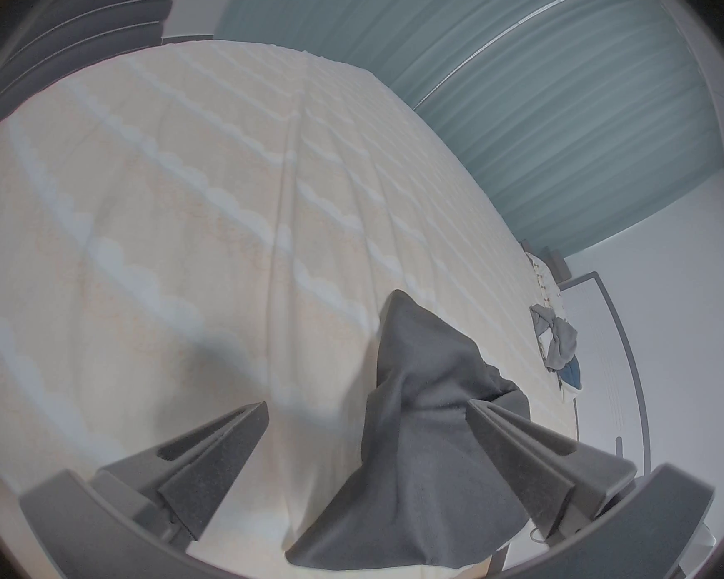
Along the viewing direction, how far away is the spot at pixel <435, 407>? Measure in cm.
About 14.7 centimetres.
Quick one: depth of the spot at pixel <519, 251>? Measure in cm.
About 104.9 centimetres.
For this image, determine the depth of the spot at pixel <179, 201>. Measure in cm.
About 10.3 centimetres.
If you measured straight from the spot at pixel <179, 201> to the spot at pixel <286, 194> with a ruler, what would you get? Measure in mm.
About 77 millimetres.
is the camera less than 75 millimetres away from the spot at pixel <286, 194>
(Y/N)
N.
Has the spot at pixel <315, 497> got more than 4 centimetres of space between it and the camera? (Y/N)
Y.
